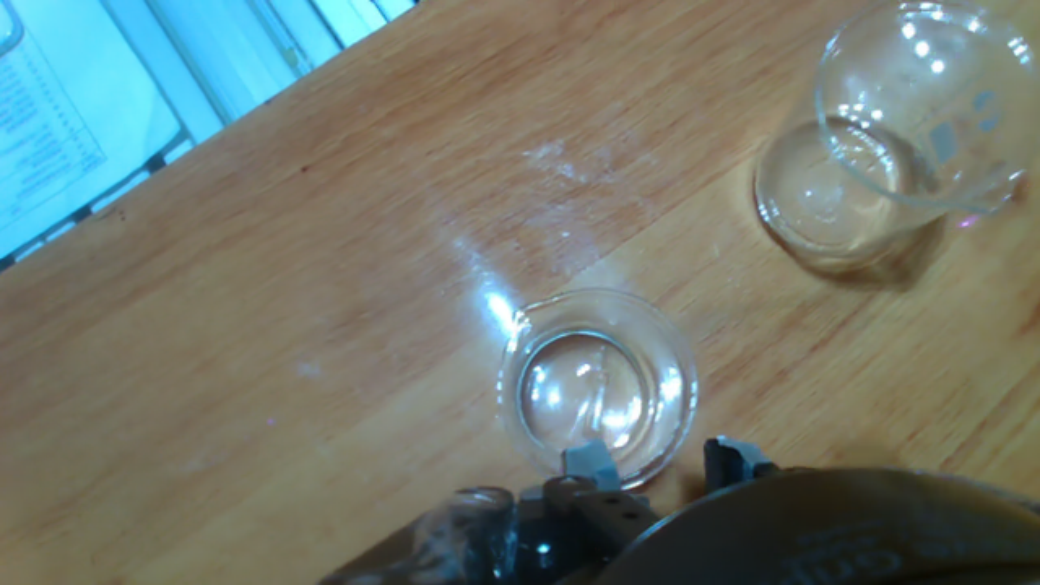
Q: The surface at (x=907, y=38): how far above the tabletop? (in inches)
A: 3.0 in.
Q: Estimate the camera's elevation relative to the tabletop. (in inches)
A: 13.9 in.
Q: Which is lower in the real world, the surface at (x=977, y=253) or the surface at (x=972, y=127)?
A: The surface at (x=977, y=253).
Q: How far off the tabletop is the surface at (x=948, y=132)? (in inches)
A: 1.7 in.
